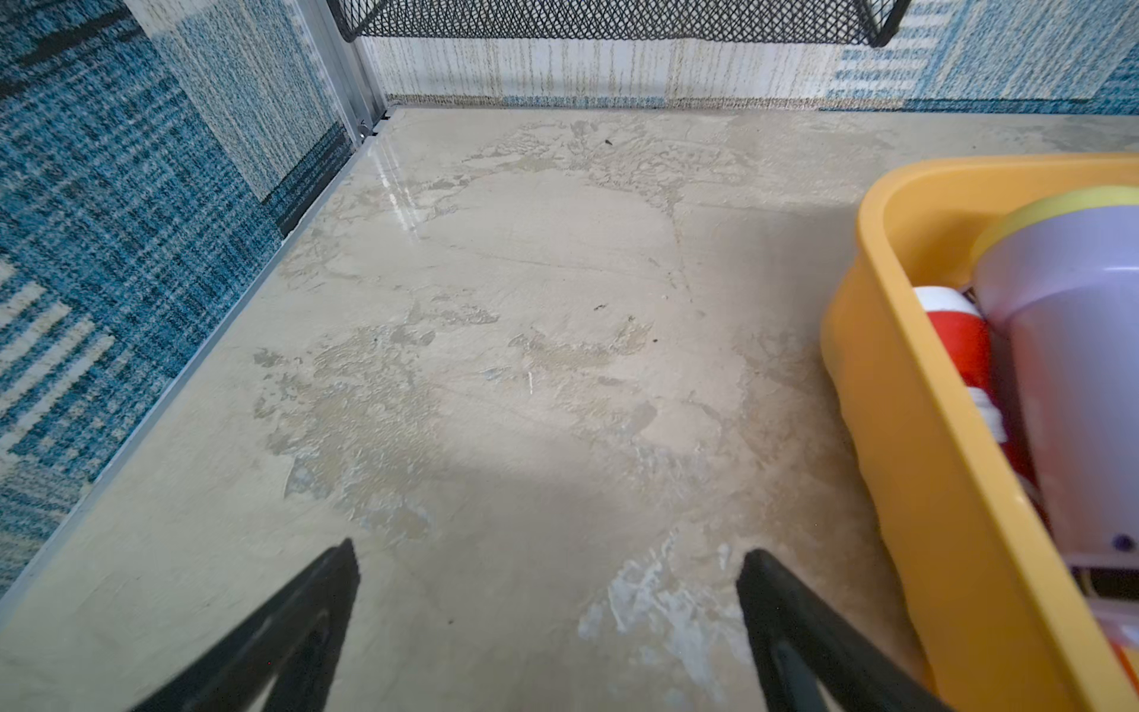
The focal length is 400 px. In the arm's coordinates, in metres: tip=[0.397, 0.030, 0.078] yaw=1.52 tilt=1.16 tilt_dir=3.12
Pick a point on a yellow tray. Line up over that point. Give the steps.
Yellow tray: pixel (1018, 651)
Going straight down, the gripper lands at: (564, 613)
Offset right in the picture ≈ 0.098 m
Offset up in the picture ≈ -0.014 m
Picture right, in the arm's axes = (cos(yaw), sin(yaw)) = (cos(1.52), sin(1.52)) = (0.051, 0.999)
Picture up, in the arm's axes = (-sin(yaw), cos(yaw)) = (-0.999, 0.051)
Move = offset right × picture right + offset up × picture up = 0.098 × (0.051, 0.999) + (-0.014) × (-0.999, 0.051) = (0.019, 0.097) m
Goal = tip + move = (0.397, 0.030) + (0.019, 0.097) = (0.416, 0.127) m
Length of the move = √(0.019² + 0.097²) = 0.099 m
Lined up before moving (within 0.02 m)? 0.099 ≥ 0.02, so no
